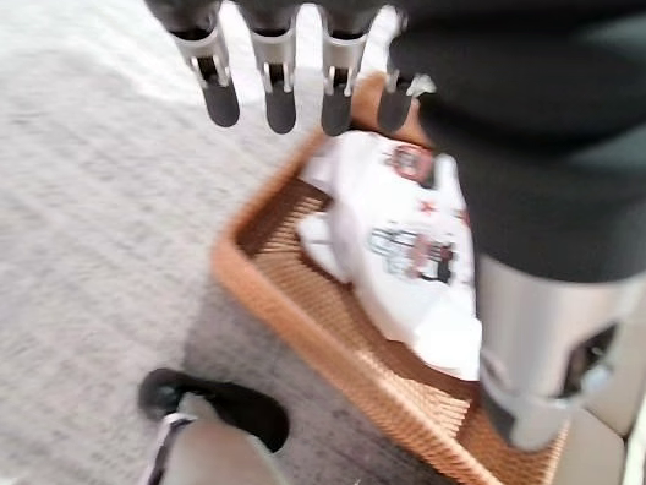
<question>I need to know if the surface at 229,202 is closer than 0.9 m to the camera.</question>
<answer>yes</answer>
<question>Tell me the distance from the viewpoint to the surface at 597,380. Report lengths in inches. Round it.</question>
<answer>From the viewpoint of this photo, the surface at 597,380 is 4 in away.</answer>
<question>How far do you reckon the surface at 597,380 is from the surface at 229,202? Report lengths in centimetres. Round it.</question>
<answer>distance from the surface at 597,380 to the surface at 229,202 is roughly 56 cm</answer>
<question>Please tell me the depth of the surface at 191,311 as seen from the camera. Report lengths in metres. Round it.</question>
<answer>From the lens, the surface at 191,311 is about 0.54 m away.</answer>
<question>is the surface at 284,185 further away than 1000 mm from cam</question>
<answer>no</answer>
